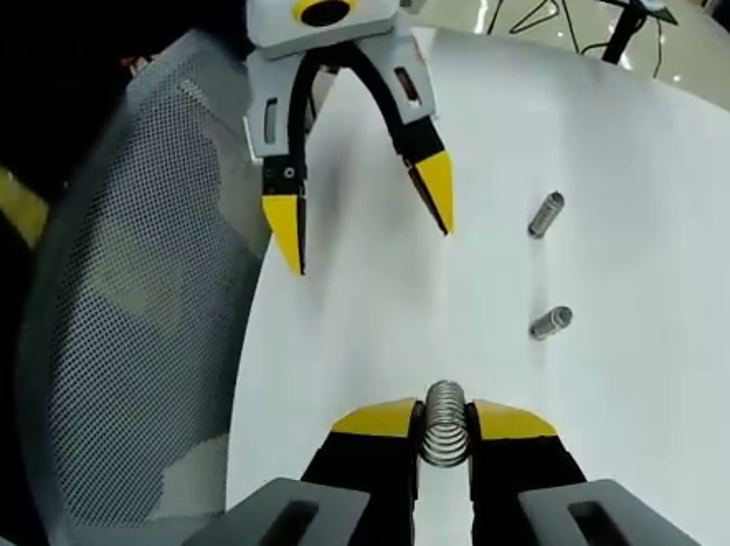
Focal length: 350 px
Q1. What's the camera depth reading for the spot at pixel 279,426, in millimeters? Digits only.
A1. 258

Q2. From this vantage point, how far off is the spot at pixel 654,185, in millimeters? Digits only.
A2. 281

Q3. Work out how far the spot at pixel 654,185 is from the spot at pixel 431,456. Give it in millimeters. Digits only.
A3. 382

Q4. Need depth of the spot at pixel 314,400 from the camera. Give it in millimeters. Digits only.
A4. 261

Q5. Depth-wise, which is further back, the spot at pixel 341,28 or the spot at pixel 274,367?
A5. spot at pixel 274,367

Q6. What depth does the camera see the spot at pixel 431,456 at, in millimeters? Digits only.
A6. 100

Q7. Please report the distance between the lens and the spot at pixel 375,391. Give it in millimeters. Digits only.
A7. 257

